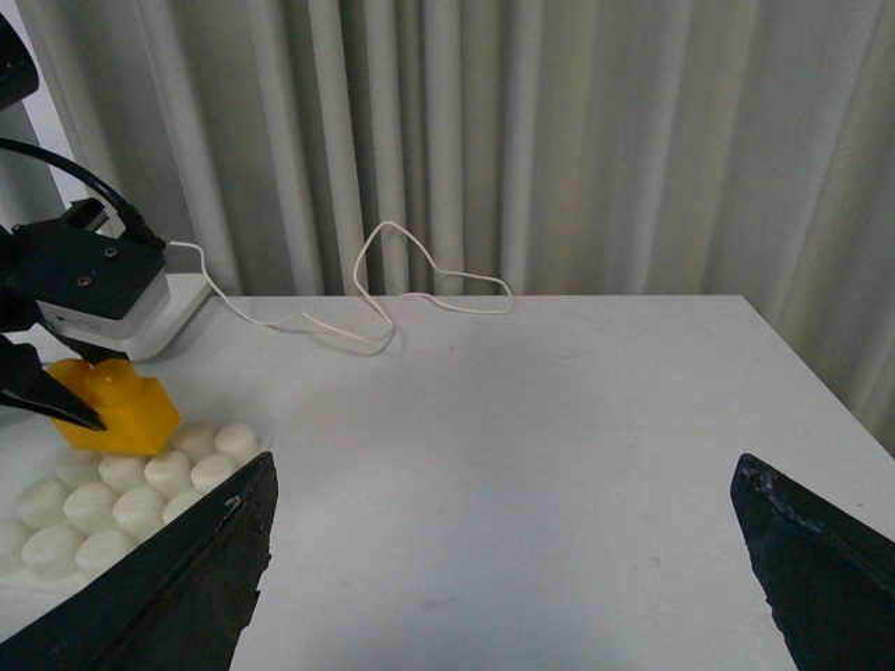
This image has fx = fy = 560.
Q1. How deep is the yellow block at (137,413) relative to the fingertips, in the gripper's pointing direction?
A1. Roughly 7.0 inches.

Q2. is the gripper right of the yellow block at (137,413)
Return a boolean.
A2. True

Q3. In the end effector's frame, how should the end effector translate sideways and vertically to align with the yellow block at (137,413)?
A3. Left by 7.3 inches, down by 4.9 inches.

